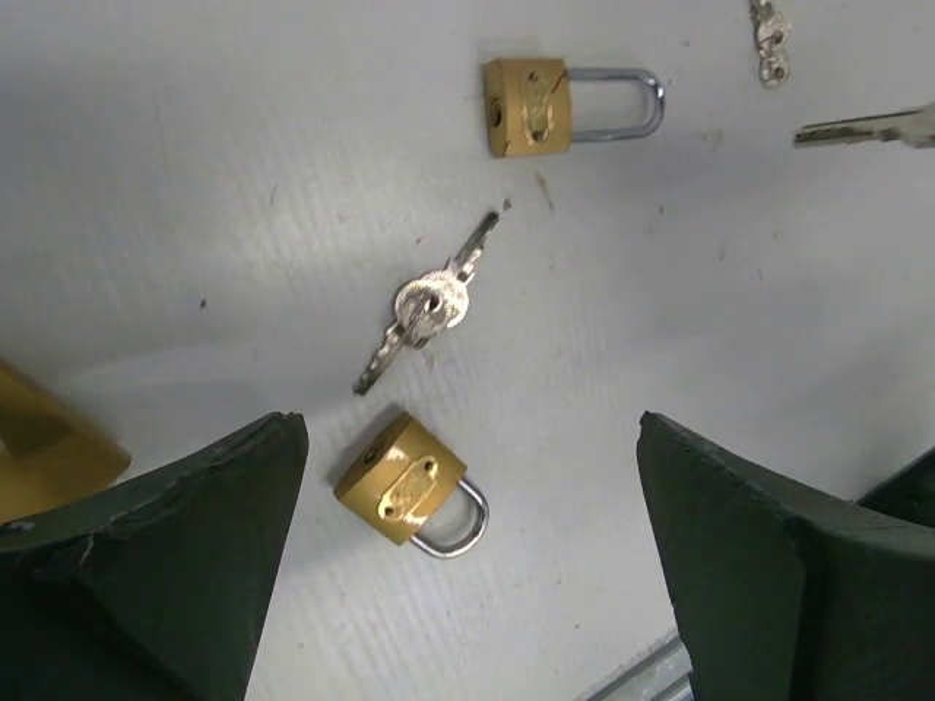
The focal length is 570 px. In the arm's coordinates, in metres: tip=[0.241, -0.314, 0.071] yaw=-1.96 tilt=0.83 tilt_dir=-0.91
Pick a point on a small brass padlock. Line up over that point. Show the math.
Small brass padlock: pixel (403, 475)
Going straight down, the gripper lands at: (395, 384)
Error right in the picture ≈ -0.002 m
Error up in the picture ≈ -0.030 m
Picture right, in the arm's axes = (cos(yaw), sin(yaw)) = (cos(-1.96), sin(-1.96)) = (-0.379, -0.925)
Picture up, in the arm's axes = (-sin(yaw), cos(yaw)) = (0.925, -0.379)
Move = error right * picture right + error up * picture up = -0.002 * (-0.379, -0.925) + (-0.030) * (0.925, -0.379) = (-0.027, 0.013) m
Target = tip + move = (0.241, -0.314) + (-0.027, 0.013) = (0.214, -0.301) m
Length of the move = sqrt((-0.027)^2 + 0.013^2) = 0.030 m
Already lined up (within 0.02 m)? 0.030 >= 0.02, so no
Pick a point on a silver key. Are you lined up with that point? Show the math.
Silver key: pixel (430, 305)
Going straight down, the gripper lands at: (395, 384)
Error right in the picture ≈ 0.011 m
Error up in the picture ≈ 0.026 m
Picture right, in the arm's axes = (cos(yaw), sin(yaw)) = (cos(-1.96), sin(-1.96)) = (-0.379, -0.925)
Picture up, in the arm's axes = (-sin(yaw), cos(yaw)) = (0.925, -0.379)
Move = error right * picture right + error up * picture up = 0.011 * (-0.379, -0.925) + 0.026 * (0.925, -0.379) = (0.020, -0.020) m
Target = tip + move = (0.241, -0.314) + (0.020, -0.020) = (0.261, -0.334) m
Length of the move = sqrt(0.020^2 + (-0.020)^2) = 0.028 m
Lined up (within 0.02 m)? 0.028 >= 0.02, so no
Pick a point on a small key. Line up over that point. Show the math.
Small key: pixel (910, 127)
Going straight down, the gripper lands at: (395, 384)
Error right in the picture ≈ 0.074 m
Error up in the picture ≈ 0.070 m
Picture right, in the arm's axes = (cos(yaw), sin(yaw)) = (cos(-1.96), sin(-1.96)) = (-0.379, -0.925)
Picture up, in the arm's axes = (-sin(yaw), cos(yaw)) = (0.925, -0.379)
Move = error right * picture right + error up * picture up = 0.074 * (-0.379, -0.925) + 0.070 * (0.925, -0.379) = (0.037, -0.095) m
Target = tip + move = (0.241, -0.314) + (0.037, -0.095) = (0.278, -0.409) m
Length of the move = sqrt(0.037^2 + (-0.095)^2) = 0.102 m
Already lined up (within 0.02 m)? 0.102 >= 0.02, so no
